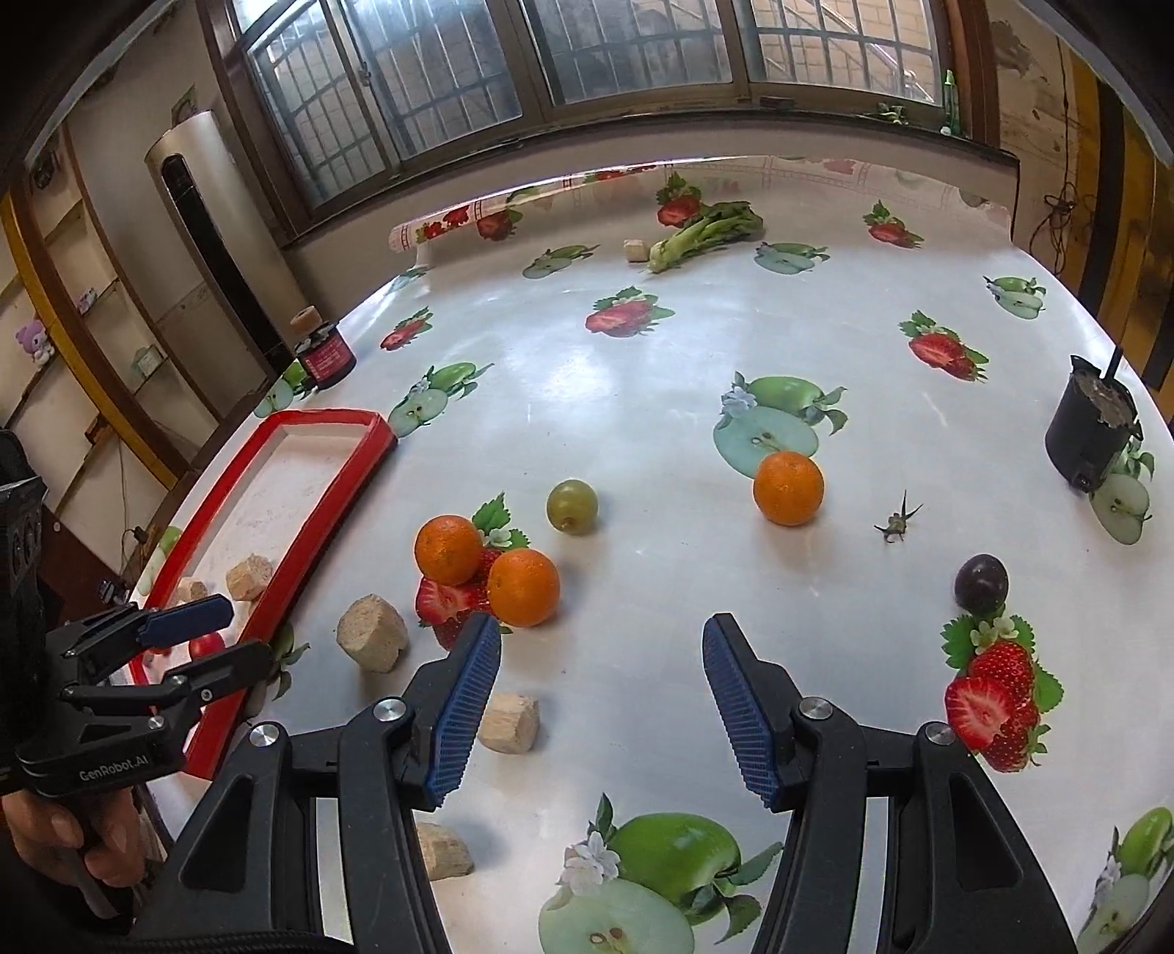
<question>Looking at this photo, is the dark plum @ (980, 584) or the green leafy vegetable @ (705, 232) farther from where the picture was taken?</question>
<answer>It would be the green leafy vegetable.</answer>
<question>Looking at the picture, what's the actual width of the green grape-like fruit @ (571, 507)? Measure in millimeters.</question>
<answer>Just about 26 mm.</answer>
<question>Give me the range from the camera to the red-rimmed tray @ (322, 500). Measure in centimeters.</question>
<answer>25.6 cm or so.</answer>
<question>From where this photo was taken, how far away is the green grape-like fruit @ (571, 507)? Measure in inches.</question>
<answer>The depth is 8.5 in.</answer>
